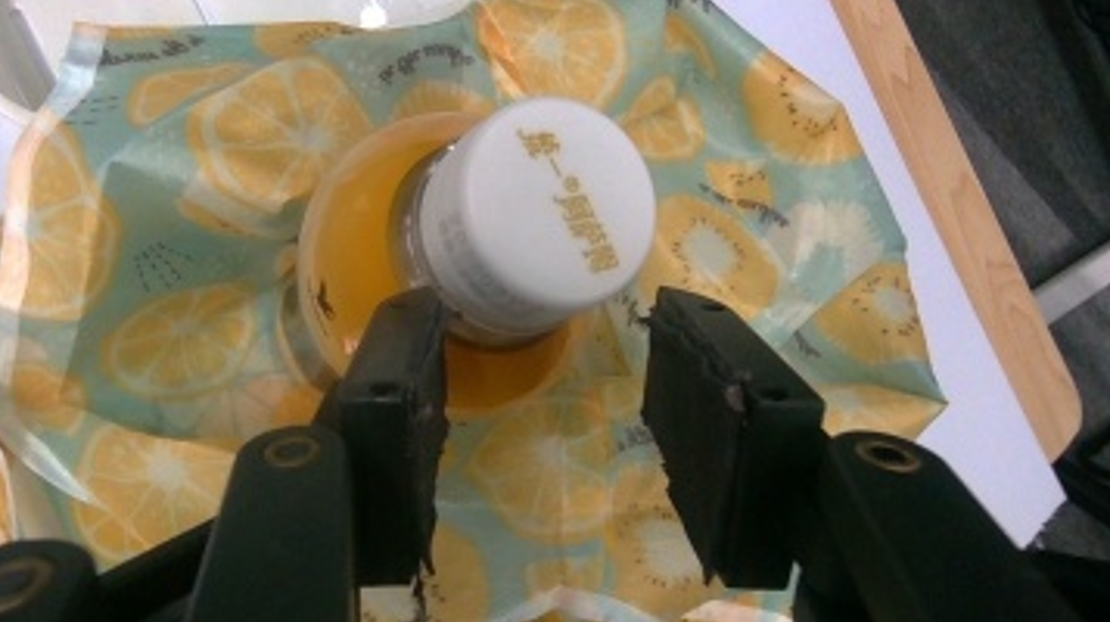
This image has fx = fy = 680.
[request] Any idea how wide the cap seen at (539, 213) is?
[reply] roughly 0.031 m
[request] Figure out whether the cap seen at (539, 213) or the bottle seen at (352, 234) is nearer the camera.
[reply] the cap
[request] How far from the camera would you say the cloth seen at (163, 346) is?
[reply] roughly 0.211 m
